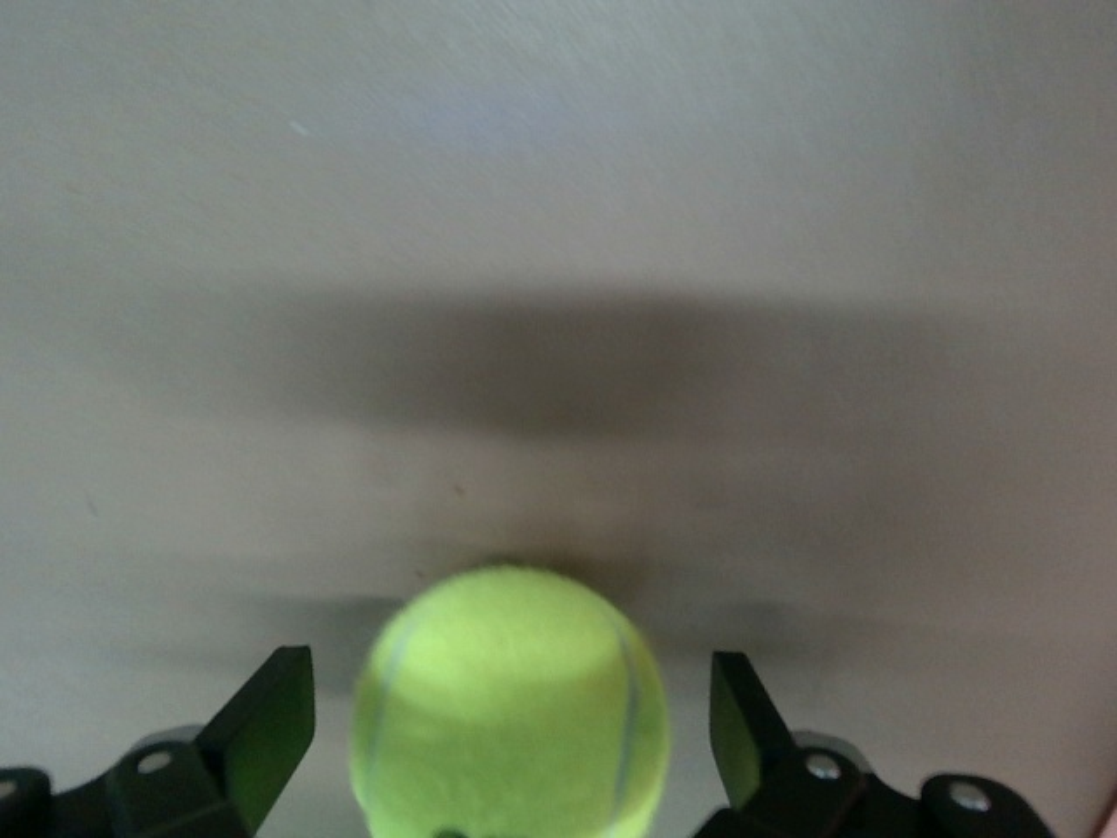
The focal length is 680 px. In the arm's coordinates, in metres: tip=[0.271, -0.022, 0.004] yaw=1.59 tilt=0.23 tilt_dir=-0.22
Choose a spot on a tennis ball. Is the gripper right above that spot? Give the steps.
Tennis ball: at (510, 720)
Going straight down, the gripper lands at: (518, 667)
Error right in the image ≈ 0.002 m
Error up in the image ≈ 0.014 m (measured in the arm's xy plane; from this camera angle, the point appears below the landing spot)
Image right, in the arm's axes = (cos(yaw), sin(yaw)) = (cos(1.59), sin(1.59)) = (-0.019, 1.000)
Image up, in the arm's axes = (-sin(yaw), cos(yaw)) = (-1.000, -0.019)
Move = error right * image right + error up * image up = 0.002 * (-0.019, 1.000) + 0.014 * (-1.000, -0.019) = (-0.014, 0.002) m
Target = tip + move = (0.271, -0.022) + (-0.014, 0.002) = (0.257, -0.020) m
Length of the move = sqrt((-0.014)^2 + 0.002^2) = 0.014 m
Lined up (within 0.02 m)? 0.014 < 0.02, so yes
